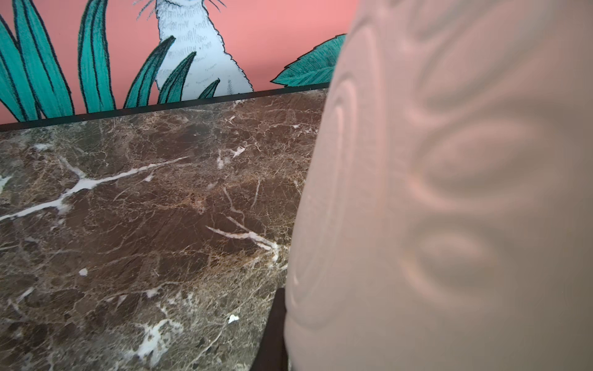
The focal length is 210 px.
Q1. Which sits further from the lens, the point at (136, 86) or the point at (47, 303)?
A1. the point at (136, 86)

Q2. Given 70 cm, is the point at (323, 30) nearer the camera than that?
A2. yes

Q3. Order the point at (50, 44) and the point at (132, 280) by distance to the camera: which is closest?
A3. the point at (132, 280)

Q4. please estimate depth for the point at (124, 172)
A4. 23.3 cm

Q5. At what distance from the camera does the point at (84, 315) appear?
A5. 17.1 cm

